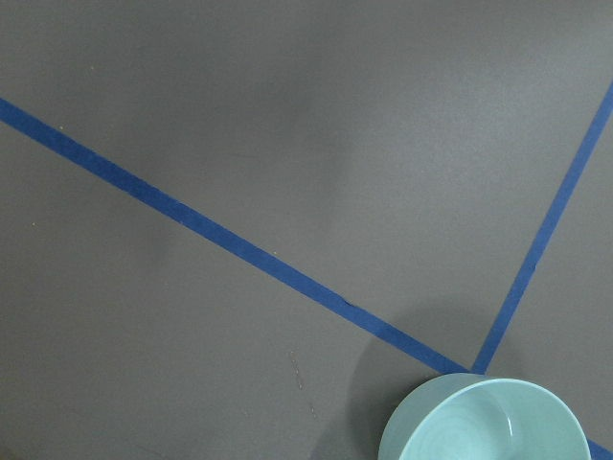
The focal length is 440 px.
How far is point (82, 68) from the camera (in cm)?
23.3
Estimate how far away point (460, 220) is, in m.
0.275
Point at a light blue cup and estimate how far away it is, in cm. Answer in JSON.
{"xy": [461, 416], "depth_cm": 26.9}
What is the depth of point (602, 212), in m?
0.295
